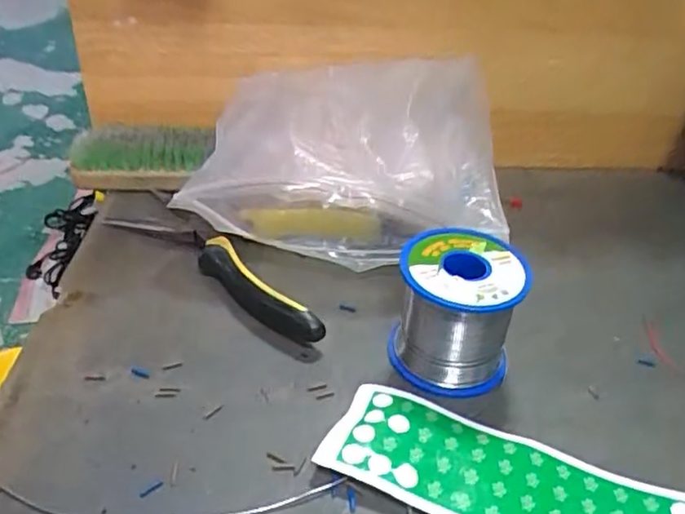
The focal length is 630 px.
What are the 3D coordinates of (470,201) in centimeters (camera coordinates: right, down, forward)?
(8.4, -3.6, 41.5)

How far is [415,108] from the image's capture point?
1.400ft

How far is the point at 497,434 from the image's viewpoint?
0.31 m

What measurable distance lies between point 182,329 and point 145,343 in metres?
0.02

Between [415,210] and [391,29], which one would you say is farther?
[391,29]

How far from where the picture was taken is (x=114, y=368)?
33.3cm

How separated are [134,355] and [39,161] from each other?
224.0 centimetres

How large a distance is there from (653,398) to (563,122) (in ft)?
0.93

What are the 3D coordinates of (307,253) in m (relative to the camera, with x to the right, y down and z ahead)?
(-0.023, -0.002, 0.413)

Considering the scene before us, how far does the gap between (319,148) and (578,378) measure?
0.678ft

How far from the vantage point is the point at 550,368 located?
0.35m

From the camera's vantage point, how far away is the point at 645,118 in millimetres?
545

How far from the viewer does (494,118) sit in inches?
20.63

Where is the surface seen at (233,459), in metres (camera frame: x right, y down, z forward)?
(-0.051, 0.095, 0.295)

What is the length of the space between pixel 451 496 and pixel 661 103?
1.361 feet

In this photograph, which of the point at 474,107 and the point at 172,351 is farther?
the point at 474,107

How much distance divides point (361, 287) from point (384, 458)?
0.13 m

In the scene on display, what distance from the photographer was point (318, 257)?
1.356 ft

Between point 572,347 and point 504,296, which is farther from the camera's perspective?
point 572,347

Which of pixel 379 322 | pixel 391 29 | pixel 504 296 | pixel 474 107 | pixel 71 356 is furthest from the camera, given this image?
pixel 391 29

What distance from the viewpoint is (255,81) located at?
47.0 centimetres

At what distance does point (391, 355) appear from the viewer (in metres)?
0.35

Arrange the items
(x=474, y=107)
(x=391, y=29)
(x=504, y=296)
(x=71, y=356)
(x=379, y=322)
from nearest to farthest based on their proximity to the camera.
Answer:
(x=504, y=296)
(x=71, y=356)
(x=379, y=322)
(x=474, y=107)
(x=391, y=29)
